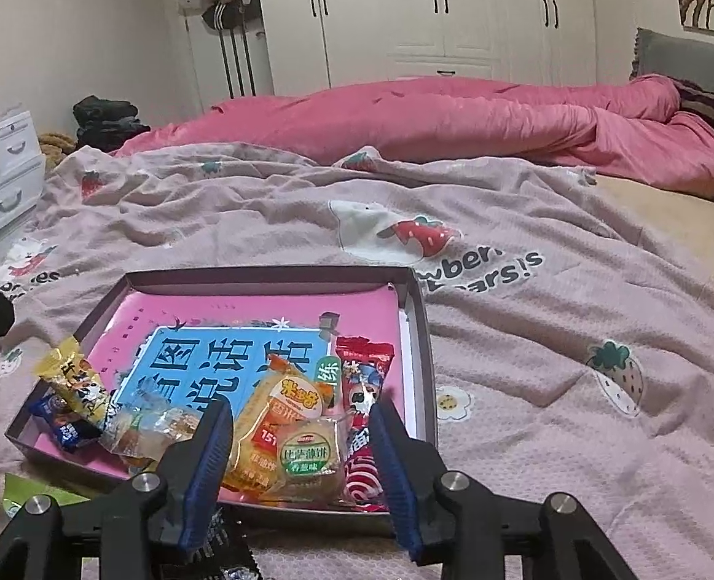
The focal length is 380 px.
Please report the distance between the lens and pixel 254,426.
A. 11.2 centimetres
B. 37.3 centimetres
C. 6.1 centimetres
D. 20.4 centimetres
D
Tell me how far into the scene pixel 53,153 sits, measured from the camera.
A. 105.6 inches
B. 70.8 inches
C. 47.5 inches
C
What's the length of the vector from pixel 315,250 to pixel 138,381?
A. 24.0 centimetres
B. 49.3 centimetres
A
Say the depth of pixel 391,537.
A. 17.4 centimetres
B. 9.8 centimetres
A
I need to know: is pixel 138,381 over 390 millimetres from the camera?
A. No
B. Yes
A
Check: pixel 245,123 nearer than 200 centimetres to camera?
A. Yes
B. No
A
